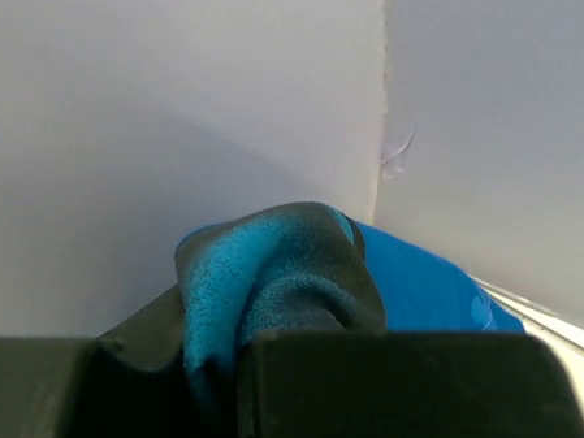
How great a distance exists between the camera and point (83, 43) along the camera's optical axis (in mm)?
187

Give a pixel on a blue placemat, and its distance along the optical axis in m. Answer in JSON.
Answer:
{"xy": [289, 276], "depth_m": 0.096}

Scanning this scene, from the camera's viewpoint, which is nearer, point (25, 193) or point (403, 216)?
point (25, 193)

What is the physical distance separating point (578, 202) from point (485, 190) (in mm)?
78

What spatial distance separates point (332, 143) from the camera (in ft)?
1.357

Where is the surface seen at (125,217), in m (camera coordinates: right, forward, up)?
(-0.085, 0.254, 0.001)

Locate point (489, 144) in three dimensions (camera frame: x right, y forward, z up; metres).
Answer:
(0.162, 0.425, 0.061)

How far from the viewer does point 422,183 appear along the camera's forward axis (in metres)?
0.525

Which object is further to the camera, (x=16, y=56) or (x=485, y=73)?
(x=485, y=73)

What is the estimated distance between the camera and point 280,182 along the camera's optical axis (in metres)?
0.371

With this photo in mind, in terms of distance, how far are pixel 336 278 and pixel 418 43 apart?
330mm

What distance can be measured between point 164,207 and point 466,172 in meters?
0.302

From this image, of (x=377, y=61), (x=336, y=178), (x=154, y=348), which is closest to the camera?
(x=154, y=348)

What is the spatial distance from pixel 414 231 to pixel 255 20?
394 mm

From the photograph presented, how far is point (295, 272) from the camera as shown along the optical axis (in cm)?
9.8

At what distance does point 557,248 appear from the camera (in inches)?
18.78

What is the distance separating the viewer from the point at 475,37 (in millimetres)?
351

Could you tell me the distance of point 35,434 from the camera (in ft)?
0.120
